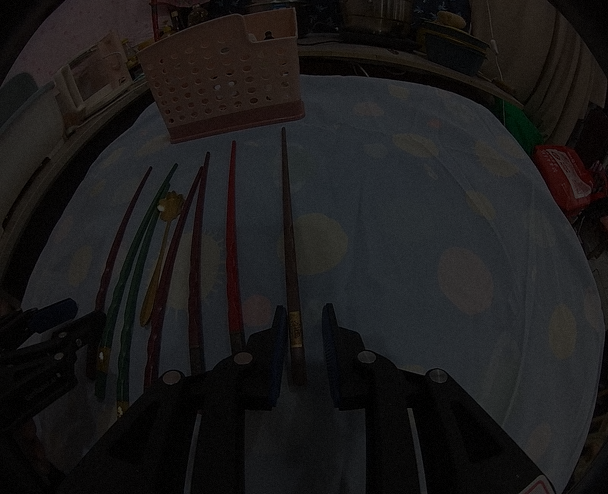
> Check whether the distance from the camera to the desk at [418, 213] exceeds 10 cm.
yes
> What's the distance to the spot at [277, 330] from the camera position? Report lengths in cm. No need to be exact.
I'd estimate 10 cm.
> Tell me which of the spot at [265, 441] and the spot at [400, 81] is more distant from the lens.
Probably the spot at [400, 81].
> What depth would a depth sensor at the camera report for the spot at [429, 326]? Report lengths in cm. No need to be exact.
Its depth is about 12 cm.
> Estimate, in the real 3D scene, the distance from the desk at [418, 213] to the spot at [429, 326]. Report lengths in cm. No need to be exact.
It comes to 8 cm.
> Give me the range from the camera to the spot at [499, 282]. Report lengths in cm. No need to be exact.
Around 12 cm.
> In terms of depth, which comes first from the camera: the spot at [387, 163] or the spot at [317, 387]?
Pretty sure it's the spot at [317, 387].
